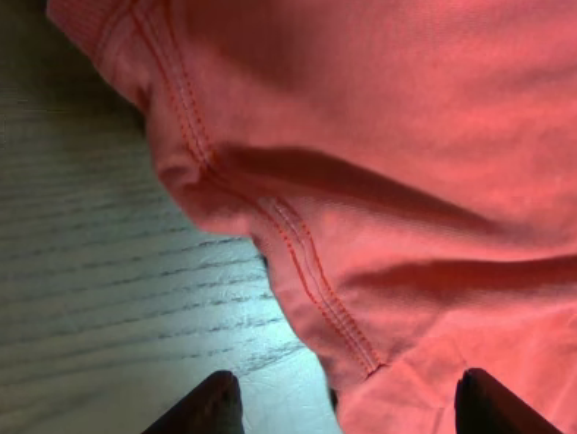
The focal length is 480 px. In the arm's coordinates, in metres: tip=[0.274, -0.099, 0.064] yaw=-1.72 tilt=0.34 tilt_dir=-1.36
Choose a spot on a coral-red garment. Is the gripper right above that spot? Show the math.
Coral-red garment: at (497, 142)
Going straight down, the gripper lands at: (287, 273)
Error right in the image: about 0.082 m
Error up in the image: about 0.036 m
Image right, in the arm's axes = (cos(yaw), sin(yaw)) = (cos(-1.72), sin(-1.72)) = (-0.149, -0.989)
Image up, in the arm's axes = (-sin(yaw), cos(yaw)) = (0.989, -0.149)
Move = error right * image right + error up * image up = 0.082 * (-0.149, -0.989) + 0.036 * (0.989, -0.149) = (0.023, -0.086) m
Target = tip + move = (0.274, -0.099) + (0.023, -0.086) = (0.297, -0.185) m
Distance to move = sqrt(0.023^2 + (-0.086)^2) = 0.089 m
Lined up (within 0.02 m)? 0.089 >= 0.02, so no
